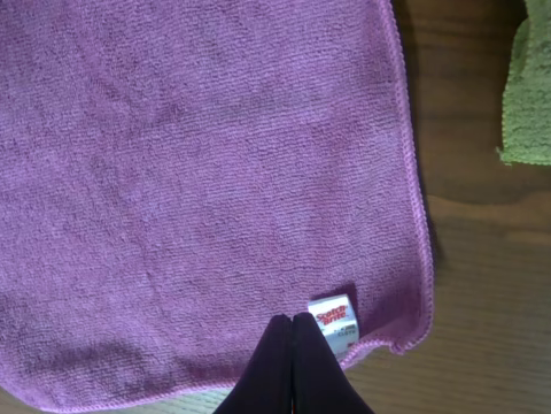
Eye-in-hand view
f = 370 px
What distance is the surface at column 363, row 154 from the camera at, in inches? 6.6 inches.
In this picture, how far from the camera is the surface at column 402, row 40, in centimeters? 15.5 centimeters.
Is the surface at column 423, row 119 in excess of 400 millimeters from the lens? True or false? False.
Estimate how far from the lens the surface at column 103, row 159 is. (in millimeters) 190 millimeters.
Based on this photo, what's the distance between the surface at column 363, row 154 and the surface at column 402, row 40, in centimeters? 5.0 centimeters.
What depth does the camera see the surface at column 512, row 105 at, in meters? 0.152 meters.
